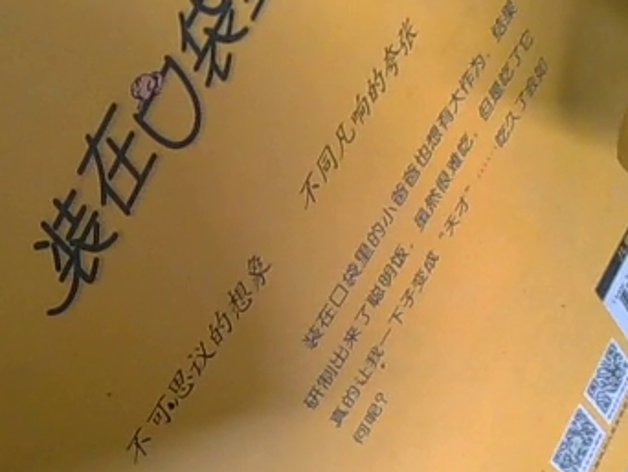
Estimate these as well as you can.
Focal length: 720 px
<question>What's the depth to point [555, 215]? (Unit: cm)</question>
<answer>15.2 cm.</answer>
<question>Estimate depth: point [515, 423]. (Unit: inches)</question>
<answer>6.2 in.</answer>
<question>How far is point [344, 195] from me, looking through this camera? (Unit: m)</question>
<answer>0.114 m.</answer>
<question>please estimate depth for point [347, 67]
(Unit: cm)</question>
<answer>11.0 cm.</answer>
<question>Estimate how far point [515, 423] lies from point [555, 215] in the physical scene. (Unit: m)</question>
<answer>0.045 m.</answer>
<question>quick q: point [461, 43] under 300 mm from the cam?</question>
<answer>Yes.</answer>
